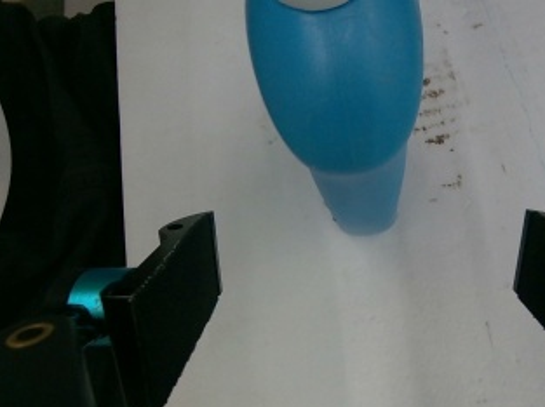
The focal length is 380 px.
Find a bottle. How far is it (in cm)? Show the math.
Pixel: (347, 105)
Edges: (270, 117), (415, 117)
Apparent span = 415 - 270 = 145 px
Real span: about 4.3 cm
Distance from the camera = focal length * real span / apparent span = 380 * 4.3 / 145 = 11.3 cm
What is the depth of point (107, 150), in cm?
29.6
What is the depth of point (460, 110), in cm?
26.7
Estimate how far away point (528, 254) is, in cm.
10.0
